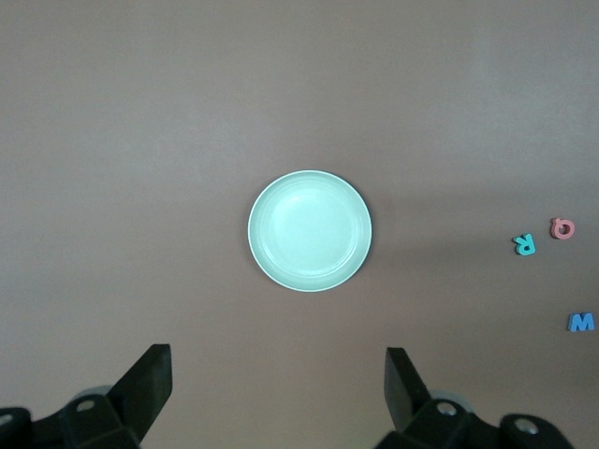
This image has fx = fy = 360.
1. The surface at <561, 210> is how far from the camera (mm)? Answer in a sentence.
It's roughly 592 millimetres from the lens.
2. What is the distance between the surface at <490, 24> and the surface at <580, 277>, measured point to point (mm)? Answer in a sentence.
They're about 439 millimetres apart.
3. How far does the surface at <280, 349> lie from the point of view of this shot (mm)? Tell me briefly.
Looks like 646 millimetres.
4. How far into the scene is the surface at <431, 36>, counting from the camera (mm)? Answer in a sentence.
It's about 558 millimetres away.
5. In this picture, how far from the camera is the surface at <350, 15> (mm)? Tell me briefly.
About 558 millimetres from the camera.
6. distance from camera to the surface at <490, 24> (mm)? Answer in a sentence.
It's 553 millimetres away.
